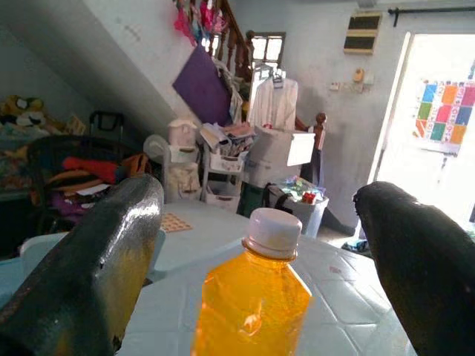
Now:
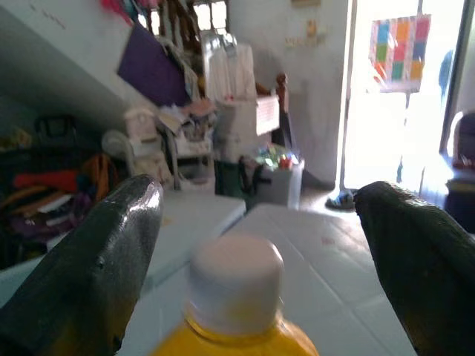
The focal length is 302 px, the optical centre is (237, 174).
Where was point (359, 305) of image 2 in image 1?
[351, 325]
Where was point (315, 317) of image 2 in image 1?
[310, 324]
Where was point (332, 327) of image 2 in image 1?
[323, 335]
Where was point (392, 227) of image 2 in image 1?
on the gripper
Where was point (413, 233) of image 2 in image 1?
on the gripper
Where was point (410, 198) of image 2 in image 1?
on the gripper
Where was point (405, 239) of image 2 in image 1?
on the gripper
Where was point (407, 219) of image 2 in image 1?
on the gripper
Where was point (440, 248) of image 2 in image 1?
on the gripper
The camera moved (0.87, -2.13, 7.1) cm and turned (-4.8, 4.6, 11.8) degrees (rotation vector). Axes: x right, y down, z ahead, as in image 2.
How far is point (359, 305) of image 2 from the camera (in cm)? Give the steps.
Match in image 1: (351, 325)
Lens distortion: small
With the camera's turn undone = (351, 325) rotated by (4.8, -4.6, -11.8) degrees = (345, 269)
Shift in y = 269 - 305 = -36 px
Pixels from centre = 269 - 174 = 95 px
Depth = (focal length * move down - pixels from centre * move ahead) / shift = (302 * (-2.13) - 95 * 7.1) / (-36) = (-643.26 - 674.5) / (-36) = -1317.76 / (-36) = 36.6 cm
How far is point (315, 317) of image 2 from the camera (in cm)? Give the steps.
Match in image 1: (310, 324)
Lens distortion: small
With the camera's turn undone = (310, 324) rotated by (4.8, -4.6, -11.8) degrees = (308, 277)
Shift in y = 277 - 317 = -40 px
Pixels from centre = 277 - 174 = 103 px
Depth = (focal length * move down - pixels from centre * move ahead) / shift = (302 * (-2.13) - 103 * 7.1) / (-40) = (-643.26 - 731.3) / (-40) = -1374.56 / (-40) = 34.4 cm
